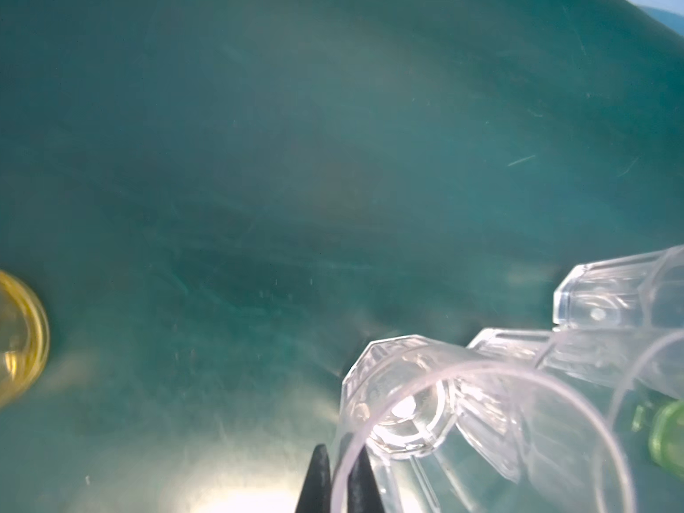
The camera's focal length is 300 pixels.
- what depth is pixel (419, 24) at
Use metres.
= 0.190
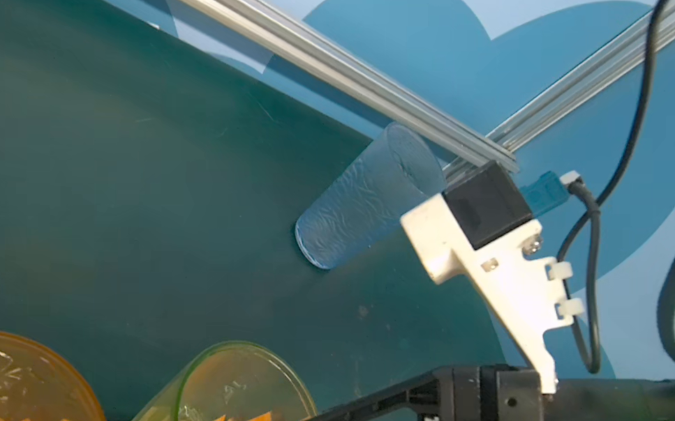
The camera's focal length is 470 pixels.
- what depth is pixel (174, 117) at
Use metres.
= 0.473
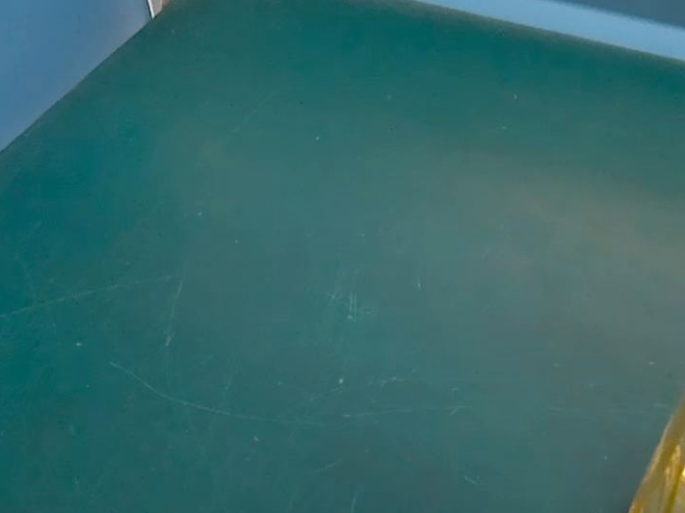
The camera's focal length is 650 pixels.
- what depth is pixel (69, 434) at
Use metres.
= 0.198
